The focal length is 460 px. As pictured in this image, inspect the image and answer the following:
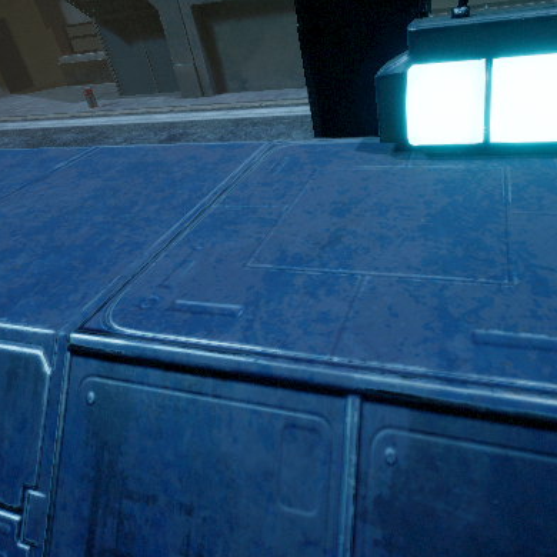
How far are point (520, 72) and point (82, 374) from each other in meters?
1.41

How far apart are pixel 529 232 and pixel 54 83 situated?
69.3 feet

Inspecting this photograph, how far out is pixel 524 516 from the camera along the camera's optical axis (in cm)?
70

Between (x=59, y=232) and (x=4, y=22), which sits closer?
(x=59, y=232)

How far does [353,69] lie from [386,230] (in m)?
1.28

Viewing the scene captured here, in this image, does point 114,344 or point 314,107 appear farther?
point 314,107

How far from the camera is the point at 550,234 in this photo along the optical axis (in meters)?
1.01

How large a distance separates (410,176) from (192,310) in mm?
805

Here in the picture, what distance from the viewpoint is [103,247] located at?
4.62 ft

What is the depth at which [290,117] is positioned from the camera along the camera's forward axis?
916 cm

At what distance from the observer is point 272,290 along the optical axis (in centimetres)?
106

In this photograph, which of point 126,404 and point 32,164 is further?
point 32,164

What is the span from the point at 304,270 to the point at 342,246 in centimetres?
13

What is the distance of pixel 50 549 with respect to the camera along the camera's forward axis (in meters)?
1.10

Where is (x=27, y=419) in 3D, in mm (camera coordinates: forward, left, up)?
(1135, 550, -304)

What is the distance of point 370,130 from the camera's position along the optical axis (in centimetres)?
225

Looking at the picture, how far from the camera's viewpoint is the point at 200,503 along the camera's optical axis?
95 cm

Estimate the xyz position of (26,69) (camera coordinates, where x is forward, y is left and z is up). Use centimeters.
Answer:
(1825, 972, 825)

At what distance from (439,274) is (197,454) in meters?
0.61

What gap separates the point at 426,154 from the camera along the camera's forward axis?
4.98 feet

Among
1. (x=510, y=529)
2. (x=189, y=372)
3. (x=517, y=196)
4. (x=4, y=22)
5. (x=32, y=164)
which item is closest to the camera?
(x=510, y=529)

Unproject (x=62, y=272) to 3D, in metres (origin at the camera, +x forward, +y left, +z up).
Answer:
(1.34, 0.58, 0.03)

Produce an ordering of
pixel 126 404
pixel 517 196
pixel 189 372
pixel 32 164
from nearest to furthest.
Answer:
pixel 189 372 < pixel 126 404 < pixel 517 196 < pixel 32 164
